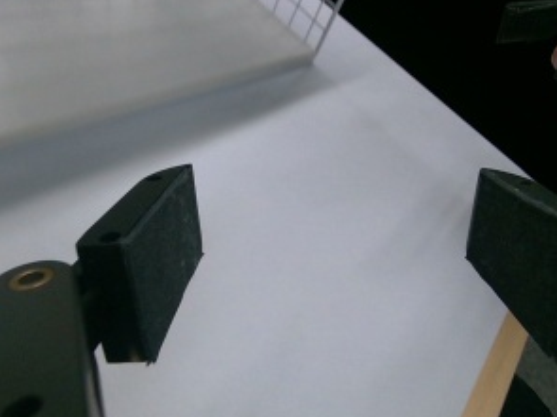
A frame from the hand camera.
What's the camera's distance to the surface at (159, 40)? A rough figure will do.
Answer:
0.35 meters
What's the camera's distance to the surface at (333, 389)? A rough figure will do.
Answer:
0.23 meters
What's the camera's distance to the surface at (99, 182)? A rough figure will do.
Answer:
0.26 meters
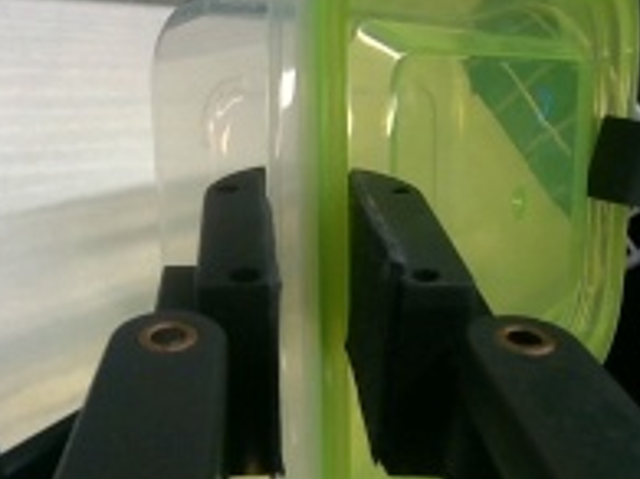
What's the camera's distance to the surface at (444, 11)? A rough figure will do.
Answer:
0.19 meters
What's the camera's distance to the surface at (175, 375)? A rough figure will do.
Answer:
0.07 meters
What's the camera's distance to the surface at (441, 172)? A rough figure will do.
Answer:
0.20 meters
